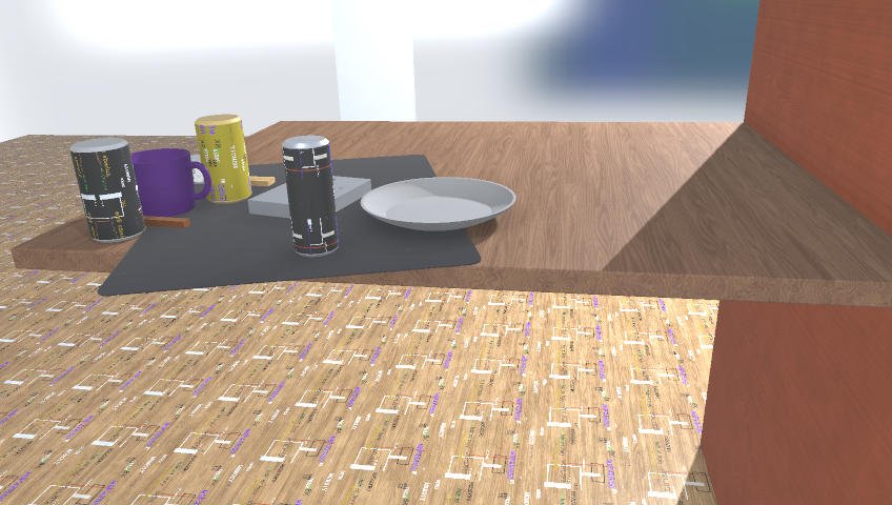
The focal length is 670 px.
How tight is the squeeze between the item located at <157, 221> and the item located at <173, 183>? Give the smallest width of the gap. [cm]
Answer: 1.4 cm
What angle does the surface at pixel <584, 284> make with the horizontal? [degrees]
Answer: 90 degrees
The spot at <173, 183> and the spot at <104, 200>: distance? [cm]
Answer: 11.5 cm
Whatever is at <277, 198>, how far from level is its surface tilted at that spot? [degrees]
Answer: 2 degrees
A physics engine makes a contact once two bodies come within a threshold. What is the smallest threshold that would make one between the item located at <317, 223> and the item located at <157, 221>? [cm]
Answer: 18.9 cm
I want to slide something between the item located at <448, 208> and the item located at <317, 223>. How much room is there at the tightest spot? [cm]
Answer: 5.7 cm
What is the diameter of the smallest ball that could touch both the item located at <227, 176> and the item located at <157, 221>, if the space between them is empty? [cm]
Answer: 9.1 cm
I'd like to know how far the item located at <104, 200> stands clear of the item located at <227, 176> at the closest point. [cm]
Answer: 11.8 cm
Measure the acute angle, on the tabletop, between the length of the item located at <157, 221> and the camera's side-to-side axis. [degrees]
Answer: 15 degrees
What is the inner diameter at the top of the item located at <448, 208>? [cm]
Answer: 20.2 cm
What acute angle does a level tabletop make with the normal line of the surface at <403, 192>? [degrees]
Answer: 58 degrees
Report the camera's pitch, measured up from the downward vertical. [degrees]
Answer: 68 degrees
